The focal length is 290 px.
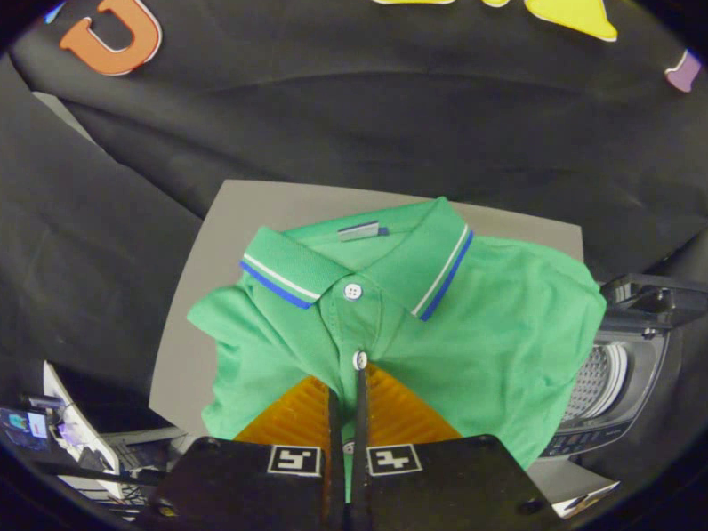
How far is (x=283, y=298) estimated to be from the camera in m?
0.163

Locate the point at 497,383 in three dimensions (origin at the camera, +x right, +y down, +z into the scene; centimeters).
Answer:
(8.3, 7.9, 13.7)

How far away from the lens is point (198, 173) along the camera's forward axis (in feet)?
2.803

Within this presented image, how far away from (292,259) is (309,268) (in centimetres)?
1.3

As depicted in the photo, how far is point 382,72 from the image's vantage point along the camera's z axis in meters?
0.399

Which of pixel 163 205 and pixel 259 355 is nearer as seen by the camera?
pixel 259 355

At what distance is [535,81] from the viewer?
12.65 inches

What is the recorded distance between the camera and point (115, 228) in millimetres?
650

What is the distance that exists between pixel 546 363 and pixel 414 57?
51.5cm

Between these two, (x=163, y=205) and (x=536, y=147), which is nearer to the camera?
(x=536, y=147)

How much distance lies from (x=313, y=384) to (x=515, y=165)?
749 mm

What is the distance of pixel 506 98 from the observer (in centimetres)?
39.5

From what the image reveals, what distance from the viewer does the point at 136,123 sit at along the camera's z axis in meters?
0.547

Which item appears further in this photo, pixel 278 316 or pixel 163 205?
pixel 163 205

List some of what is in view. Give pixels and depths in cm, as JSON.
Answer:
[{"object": "green polo shirt", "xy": [398, 323], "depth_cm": 15.8}]

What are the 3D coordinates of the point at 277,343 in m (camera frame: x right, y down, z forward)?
(-0.040, 0.047, 0.141)

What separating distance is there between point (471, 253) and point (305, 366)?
13.1cm

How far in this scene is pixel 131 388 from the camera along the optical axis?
69.7 centimetres
